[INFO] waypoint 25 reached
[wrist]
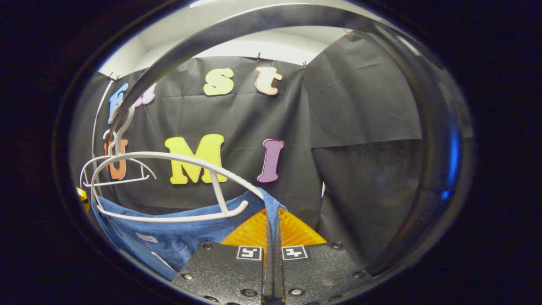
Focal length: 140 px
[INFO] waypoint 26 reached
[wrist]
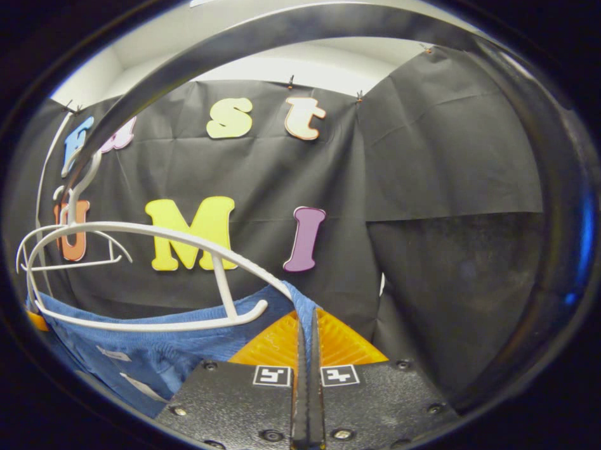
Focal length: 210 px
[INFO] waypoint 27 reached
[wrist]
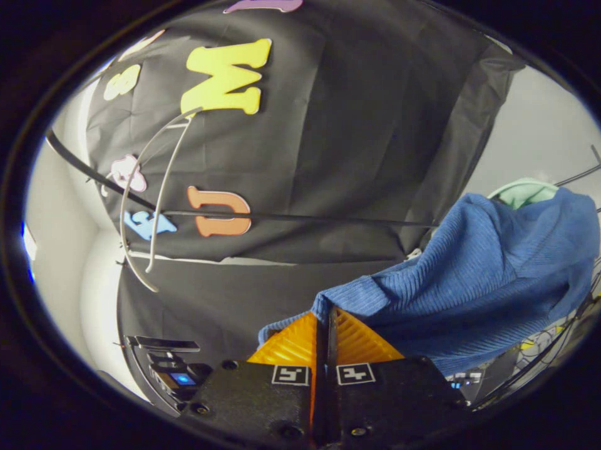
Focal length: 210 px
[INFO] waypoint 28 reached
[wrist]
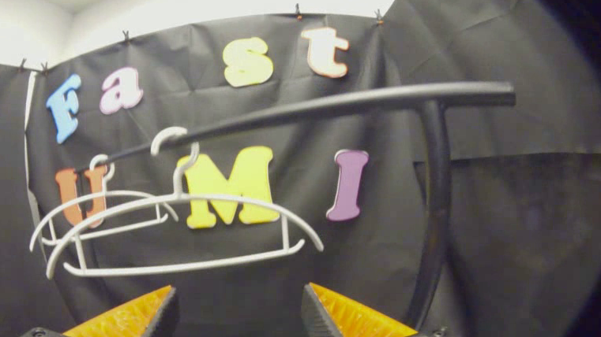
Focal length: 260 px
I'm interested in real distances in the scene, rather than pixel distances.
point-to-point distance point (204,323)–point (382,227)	84.0 cm
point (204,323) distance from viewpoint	79.4 cm
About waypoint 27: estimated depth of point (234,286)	87.3 cm
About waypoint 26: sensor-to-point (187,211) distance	63.4 cm
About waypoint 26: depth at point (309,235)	77.8 cm
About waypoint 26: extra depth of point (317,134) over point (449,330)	41.3 cm
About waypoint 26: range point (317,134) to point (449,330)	102.4 cm
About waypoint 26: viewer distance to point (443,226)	51.8 cm
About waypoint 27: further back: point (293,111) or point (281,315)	Point (281,315)
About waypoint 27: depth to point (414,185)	81.8 cm
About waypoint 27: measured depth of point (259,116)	55.9 cm
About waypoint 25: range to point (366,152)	51.8 cm
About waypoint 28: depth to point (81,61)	74.4 cm
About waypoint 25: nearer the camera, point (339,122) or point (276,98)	Point (339,122)
